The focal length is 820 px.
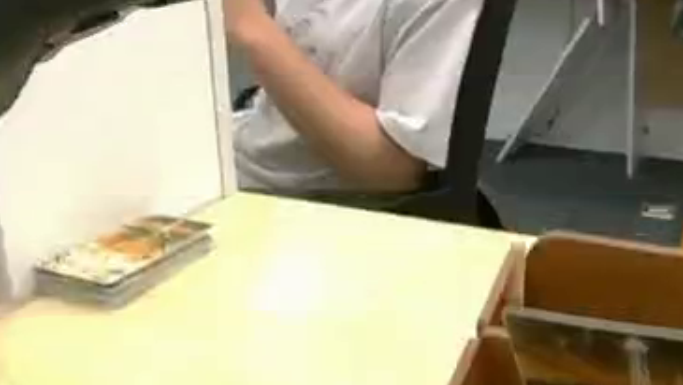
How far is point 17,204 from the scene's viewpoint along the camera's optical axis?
50.8cm

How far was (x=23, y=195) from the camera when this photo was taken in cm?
51.0

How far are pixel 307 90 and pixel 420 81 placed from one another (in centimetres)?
10.4

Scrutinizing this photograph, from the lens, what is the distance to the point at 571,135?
2814 millimetres

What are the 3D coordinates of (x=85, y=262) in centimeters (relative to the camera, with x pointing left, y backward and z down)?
(14.8, -52.7, 4.1)

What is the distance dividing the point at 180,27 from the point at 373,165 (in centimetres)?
24.0

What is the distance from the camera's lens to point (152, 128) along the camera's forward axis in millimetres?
584

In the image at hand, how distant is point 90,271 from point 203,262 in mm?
80

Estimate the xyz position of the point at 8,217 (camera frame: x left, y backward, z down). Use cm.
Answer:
(18.3, -50.5, 1.3)

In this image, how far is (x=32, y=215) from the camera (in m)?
0.517

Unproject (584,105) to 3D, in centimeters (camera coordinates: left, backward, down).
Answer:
(-85.8, -275.9, -30.5)

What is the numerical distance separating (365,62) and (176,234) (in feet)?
0.951

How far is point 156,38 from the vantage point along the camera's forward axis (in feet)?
1.871

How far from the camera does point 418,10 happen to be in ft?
2.379

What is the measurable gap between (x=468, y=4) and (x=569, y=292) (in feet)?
1.732

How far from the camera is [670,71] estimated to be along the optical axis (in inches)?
97.56

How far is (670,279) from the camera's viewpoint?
0.205 meters
